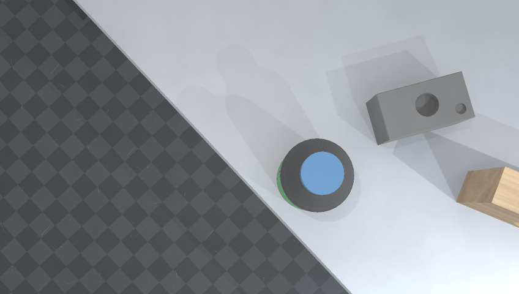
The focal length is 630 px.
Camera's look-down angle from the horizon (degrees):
85
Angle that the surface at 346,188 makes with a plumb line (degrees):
31
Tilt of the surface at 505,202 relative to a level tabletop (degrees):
0
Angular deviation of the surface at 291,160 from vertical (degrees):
31
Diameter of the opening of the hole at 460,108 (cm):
0.9
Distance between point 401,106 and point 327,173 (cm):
11.6
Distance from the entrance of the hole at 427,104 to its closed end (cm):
1.2
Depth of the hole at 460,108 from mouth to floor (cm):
0.4
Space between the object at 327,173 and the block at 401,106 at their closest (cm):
4.1
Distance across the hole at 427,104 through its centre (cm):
2.0
